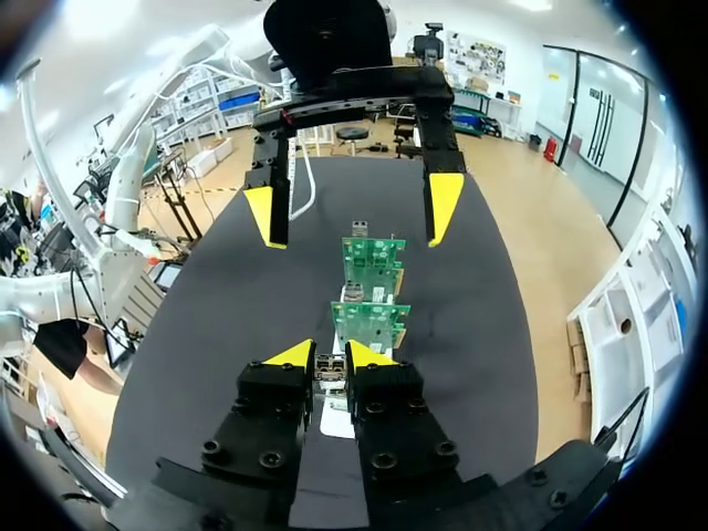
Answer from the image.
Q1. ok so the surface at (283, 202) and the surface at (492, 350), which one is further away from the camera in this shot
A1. the surface at (492, 350)

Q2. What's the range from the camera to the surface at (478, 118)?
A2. around 277.6 cm

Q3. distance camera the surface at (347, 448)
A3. around 21.1 cm

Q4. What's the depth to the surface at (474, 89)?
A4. around 264.8 cm

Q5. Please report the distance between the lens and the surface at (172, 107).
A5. around 313.1 cm

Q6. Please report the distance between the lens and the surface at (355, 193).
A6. around 54.9 cm

